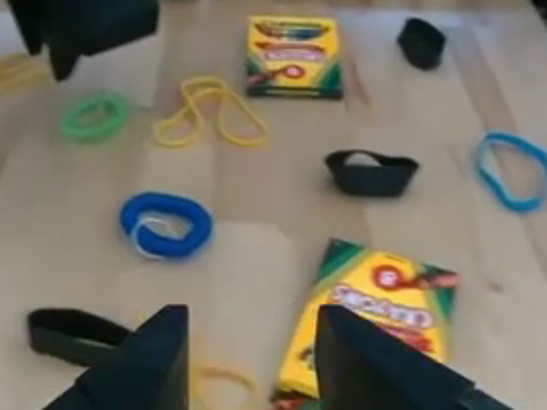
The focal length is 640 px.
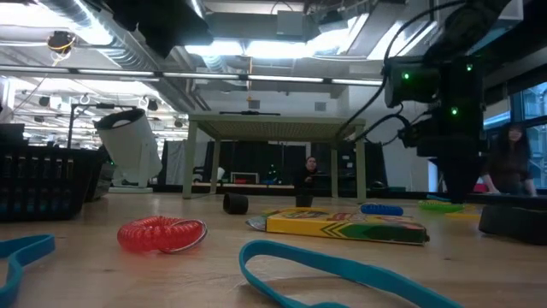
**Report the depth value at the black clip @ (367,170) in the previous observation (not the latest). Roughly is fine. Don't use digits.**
thirty-nine centimetres

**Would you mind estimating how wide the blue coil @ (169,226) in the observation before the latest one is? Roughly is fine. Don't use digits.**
five centimetres

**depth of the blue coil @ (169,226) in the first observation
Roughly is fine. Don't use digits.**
thirty-eight centimetres

